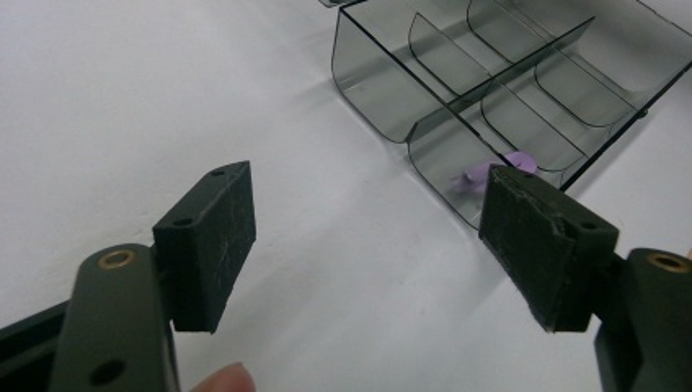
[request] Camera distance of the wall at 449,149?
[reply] That's 150 mm.
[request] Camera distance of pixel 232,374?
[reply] That's 119 mm.
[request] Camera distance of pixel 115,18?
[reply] That's 192 mm.
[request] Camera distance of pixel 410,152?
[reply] That's 173 mm.
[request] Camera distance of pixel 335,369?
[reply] That's 128 mm.
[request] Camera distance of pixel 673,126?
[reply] That's 240 mm.
